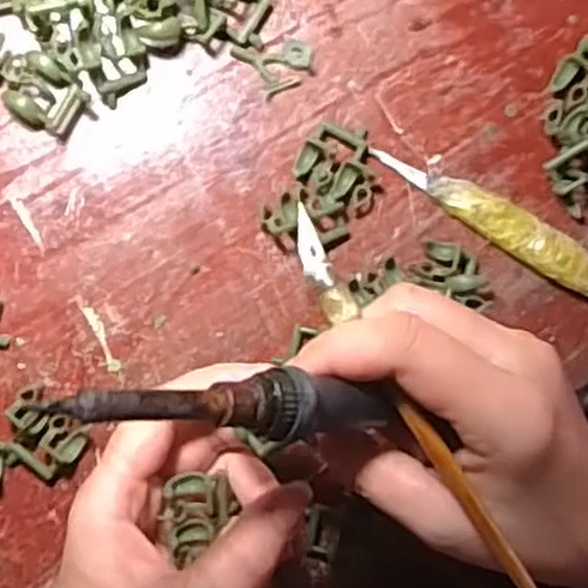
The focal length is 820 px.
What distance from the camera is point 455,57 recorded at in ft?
1.200

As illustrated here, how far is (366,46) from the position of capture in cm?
36.0

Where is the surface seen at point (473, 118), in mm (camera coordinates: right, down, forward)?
(79, -76, 365)

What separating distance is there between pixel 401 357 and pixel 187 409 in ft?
0.218

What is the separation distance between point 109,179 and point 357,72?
114mm

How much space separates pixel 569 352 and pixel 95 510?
221mm

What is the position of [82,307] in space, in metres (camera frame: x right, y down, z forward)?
(-0.089, 0.007, 0.348)

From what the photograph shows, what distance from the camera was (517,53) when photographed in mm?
369

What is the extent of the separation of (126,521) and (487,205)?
0.648ft

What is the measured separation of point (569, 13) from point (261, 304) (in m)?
0.187

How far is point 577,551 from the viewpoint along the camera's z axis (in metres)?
0.264

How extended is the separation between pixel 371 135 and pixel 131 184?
104mm

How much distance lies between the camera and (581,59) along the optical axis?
0.363 meters

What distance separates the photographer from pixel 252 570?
261mm

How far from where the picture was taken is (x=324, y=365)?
25.8 cm

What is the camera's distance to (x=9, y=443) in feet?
1.113

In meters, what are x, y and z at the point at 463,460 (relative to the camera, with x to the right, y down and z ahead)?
(0.055, 0.054, 0.262)

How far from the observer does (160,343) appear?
351 millimetres
